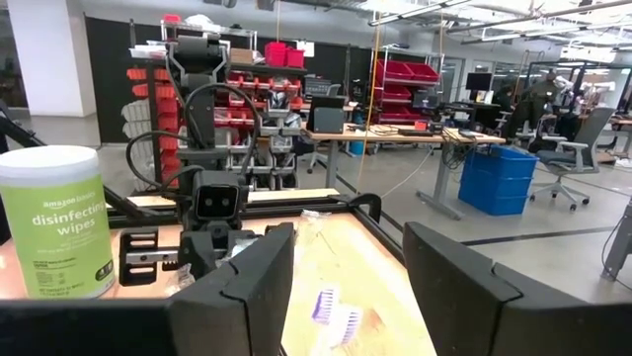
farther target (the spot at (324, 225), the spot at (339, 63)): the spot at (339, 63)
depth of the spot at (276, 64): 7 feet
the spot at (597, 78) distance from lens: 17 feet
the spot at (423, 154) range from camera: 17 feet
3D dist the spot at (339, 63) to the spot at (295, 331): 16 feet
